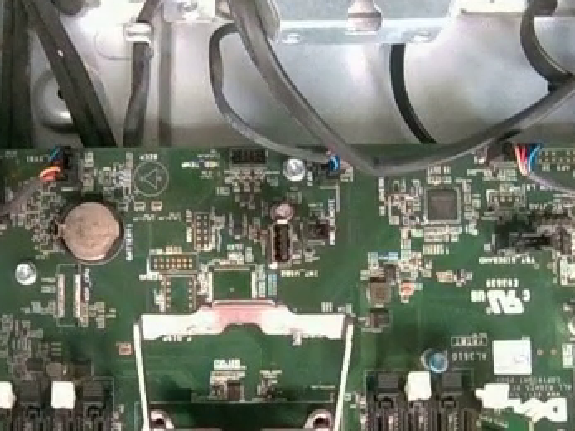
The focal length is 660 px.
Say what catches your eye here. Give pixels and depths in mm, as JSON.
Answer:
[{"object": "cpu cover", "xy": [244, 314], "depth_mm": 223}, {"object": "green board", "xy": [183, 261], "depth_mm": 227}]

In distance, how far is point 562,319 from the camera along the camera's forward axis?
0.237 metres

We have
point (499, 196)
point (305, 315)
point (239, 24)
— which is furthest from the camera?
point (499, 196)

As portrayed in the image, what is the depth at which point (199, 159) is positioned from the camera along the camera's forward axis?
232 millimetres

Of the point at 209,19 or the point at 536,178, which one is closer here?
the point at 536,178

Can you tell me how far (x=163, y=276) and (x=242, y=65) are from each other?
86mm

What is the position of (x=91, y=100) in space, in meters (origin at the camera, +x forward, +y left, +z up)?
(0.240, 0.073, 0.043)

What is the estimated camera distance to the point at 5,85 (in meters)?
0.241

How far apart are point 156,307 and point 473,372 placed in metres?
0.111

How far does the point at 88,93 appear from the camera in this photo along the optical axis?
0.240 meters

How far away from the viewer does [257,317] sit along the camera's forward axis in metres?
0.220

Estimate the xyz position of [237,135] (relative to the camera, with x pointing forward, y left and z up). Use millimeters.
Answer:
(247, 19, 30)

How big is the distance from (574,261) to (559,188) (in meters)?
0.030

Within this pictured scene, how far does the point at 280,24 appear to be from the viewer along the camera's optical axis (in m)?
0.155

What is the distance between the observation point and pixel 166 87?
249 millimetres

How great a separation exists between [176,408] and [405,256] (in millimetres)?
95

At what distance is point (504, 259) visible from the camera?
238mm
